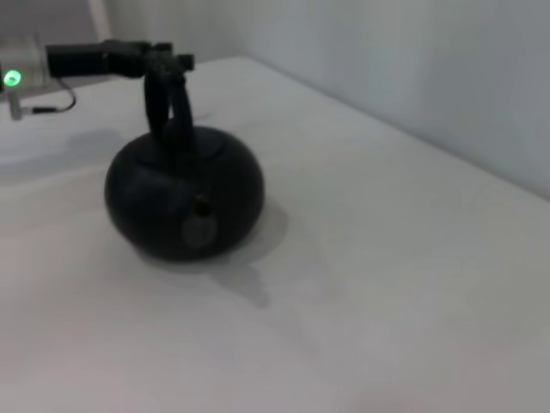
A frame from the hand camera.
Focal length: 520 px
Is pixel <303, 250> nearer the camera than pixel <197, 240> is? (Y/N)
N

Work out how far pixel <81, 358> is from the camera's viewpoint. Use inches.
~13.6 inches

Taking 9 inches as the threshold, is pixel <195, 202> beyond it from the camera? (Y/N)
Y

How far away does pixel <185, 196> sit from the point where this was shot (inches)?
~14.7 inches

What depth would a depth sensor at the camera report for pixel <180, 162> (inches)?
~14.9 inches

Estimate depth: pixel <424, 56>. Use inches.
~21.1 inches

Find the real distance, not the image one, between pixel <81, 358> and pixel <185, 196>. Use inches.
~5.0 inches

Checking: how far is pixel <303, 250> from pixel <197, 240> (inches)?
~3.9 inches

